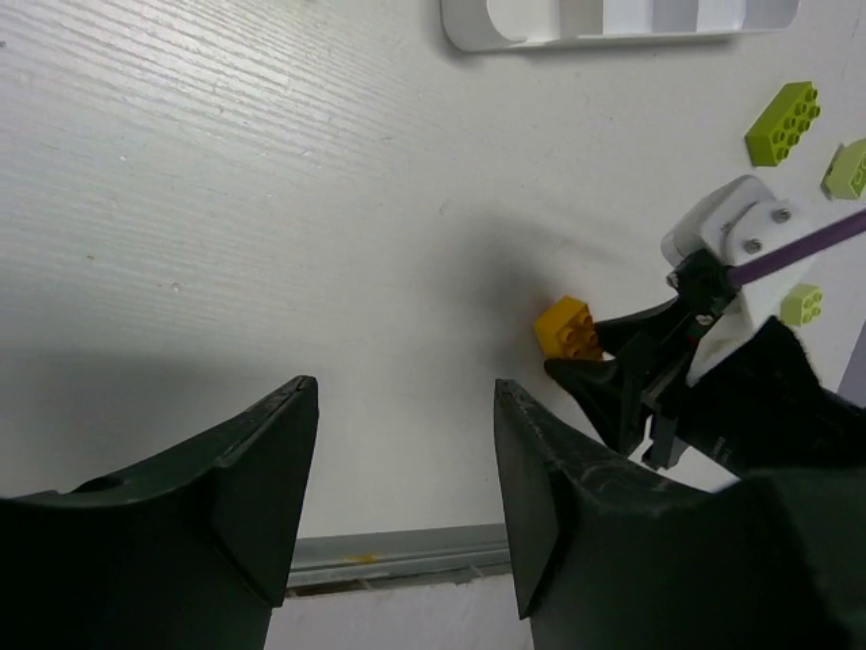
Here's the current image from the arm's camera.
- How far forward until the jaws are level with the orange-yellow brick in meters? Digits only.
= 0.130
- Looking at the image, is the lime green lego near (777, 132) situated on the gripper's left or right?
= right
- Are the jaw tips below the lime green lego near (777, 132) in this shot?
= yes
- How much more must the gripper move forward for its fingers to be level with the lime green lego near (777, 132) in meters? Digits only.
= 0.299
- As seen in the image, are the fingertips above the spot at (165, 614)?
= yes
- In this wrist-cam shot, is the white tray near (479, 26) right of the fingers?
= yes
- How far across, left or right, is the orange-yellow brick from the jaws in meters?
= 0.092 to the right
